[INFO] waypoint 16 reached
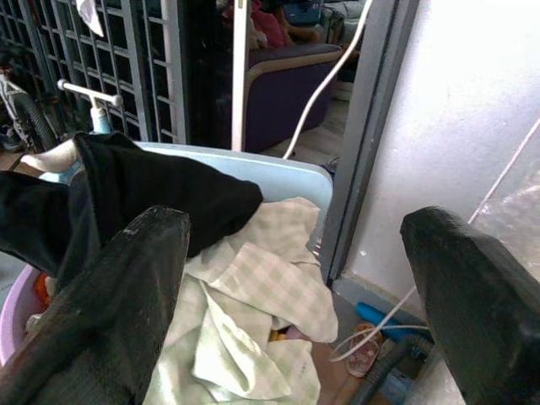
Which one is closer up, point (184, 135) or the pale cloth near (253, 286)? pale cloth near (253, 286)
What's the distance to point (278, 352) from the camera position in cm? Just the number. 26.8
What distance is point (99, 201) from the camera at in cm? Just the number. 24.2
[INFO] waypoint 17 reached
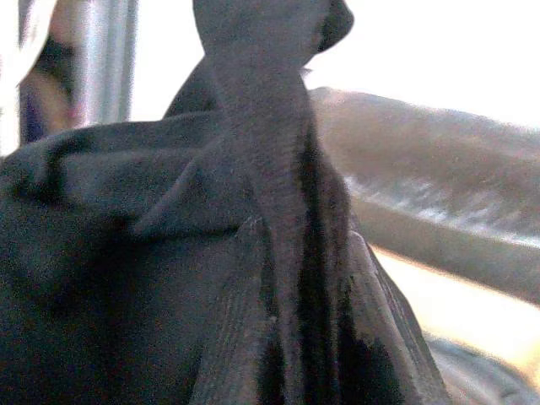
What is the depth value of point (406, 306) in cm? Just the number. 6.8
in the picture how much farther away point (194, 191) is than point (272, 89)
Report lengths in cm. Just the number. 3.3
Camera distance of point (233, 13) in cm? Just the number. 8.1
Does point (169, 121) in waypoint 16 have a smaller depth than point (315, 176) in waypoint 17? no
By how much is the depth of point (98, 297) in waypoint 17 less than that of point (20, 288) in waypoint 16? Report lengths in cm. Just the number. 24.5
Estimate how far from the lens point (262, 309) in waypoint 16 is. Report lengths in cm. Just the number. 28.8
